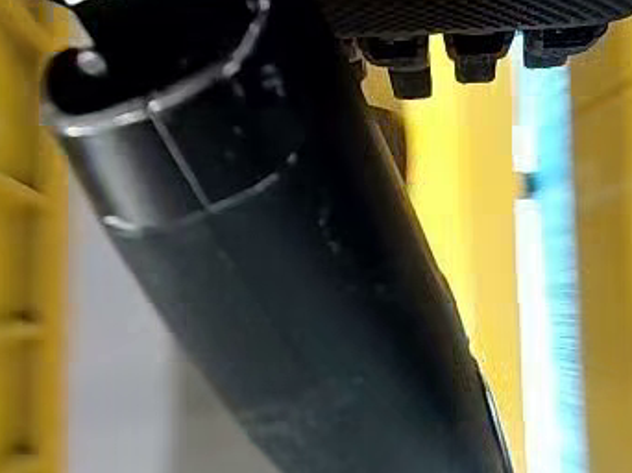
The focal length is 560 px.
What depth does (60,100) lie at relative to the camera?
0.065m

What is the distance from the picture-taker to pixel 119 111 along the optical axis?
5.9 cm

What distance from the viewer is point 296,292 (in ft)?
0.231

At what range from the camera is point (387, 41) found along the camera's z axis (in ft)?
0.321

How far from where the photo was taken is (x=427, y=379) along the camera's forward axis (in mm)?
82

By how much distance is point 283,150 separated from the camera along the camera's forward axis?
0.062m

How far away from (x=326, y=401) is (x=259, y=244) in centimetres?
2.7

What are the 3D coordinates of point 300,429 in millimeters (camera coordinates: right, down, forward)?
(-2, 28, 84)

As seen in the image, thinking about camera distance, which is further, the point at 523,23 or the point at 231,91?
the point at 523,23

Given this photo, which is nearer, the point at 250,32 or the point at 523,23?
the point at 250,32

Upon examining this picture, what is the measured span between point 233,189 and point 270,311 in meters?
0.017

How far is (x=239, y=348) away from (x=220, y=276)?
0.040 feet

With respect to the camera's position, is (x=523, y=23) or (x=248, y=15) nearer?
(x=248, y=15)

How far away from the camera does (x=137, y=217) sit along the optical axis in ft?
0.217

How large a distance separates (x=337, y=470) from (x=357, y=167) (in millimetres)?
47

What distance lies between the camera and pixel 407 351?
0.258 ft

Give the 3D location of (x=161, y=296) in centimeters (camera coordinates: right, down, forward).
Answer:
(-1.8, 0.7, 7.4)

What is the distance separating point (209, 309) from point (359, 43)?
5.7 cm

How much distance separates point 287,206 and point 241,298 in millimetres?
14

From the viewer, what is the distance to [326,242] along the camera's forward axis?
6.8cm

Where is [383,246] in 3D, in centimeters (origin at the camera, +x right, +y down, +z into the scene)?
(0.9, 0.1, 7.2)
